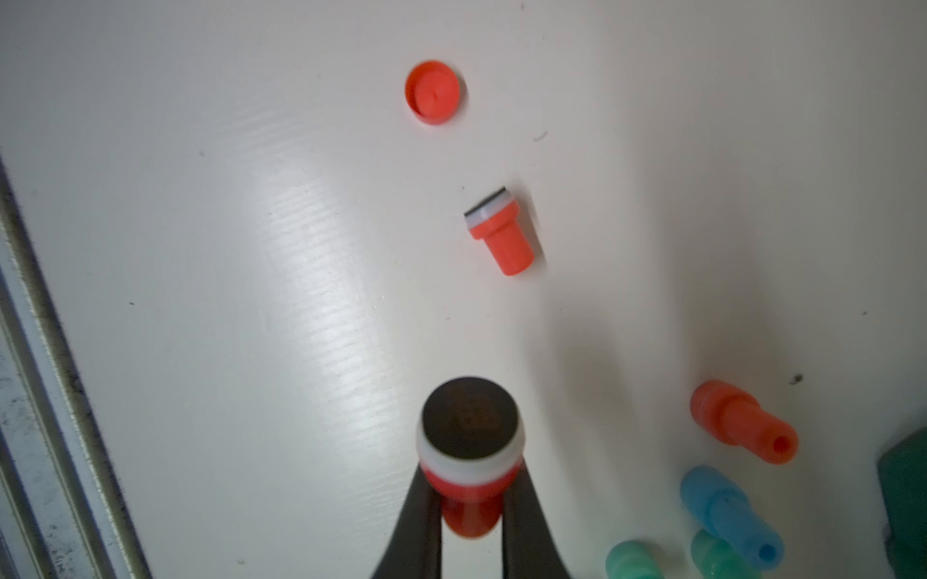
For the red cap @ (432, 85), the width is 26 mm.
